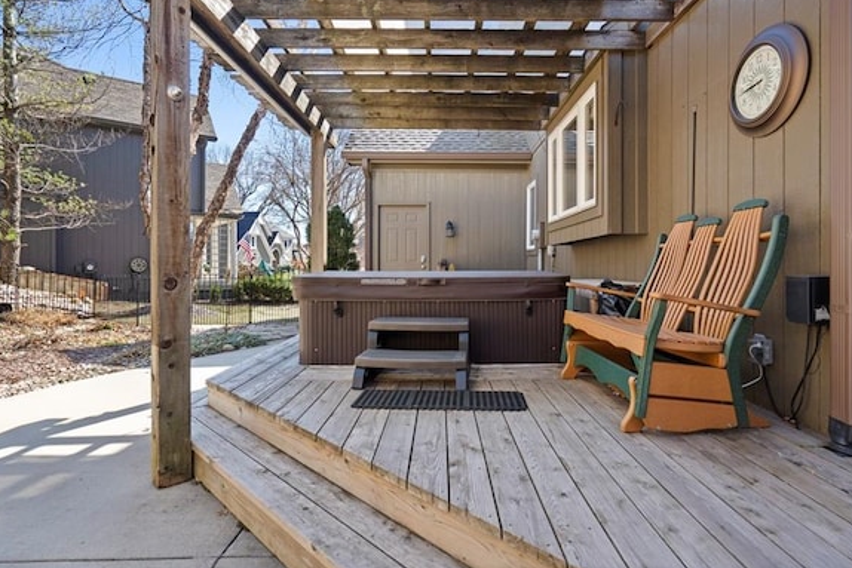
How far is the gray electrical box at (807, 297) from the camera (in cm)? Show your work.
Endpoints: (807, 275), (807, 325)
True size ≈ 21.1 cm
Apparent size = 325 - 275 = 50 px
Focal length ≈ 450 px
Distance = focal length × true size / apparent size = 450 × 21.1 / 50 = 189.9 cm
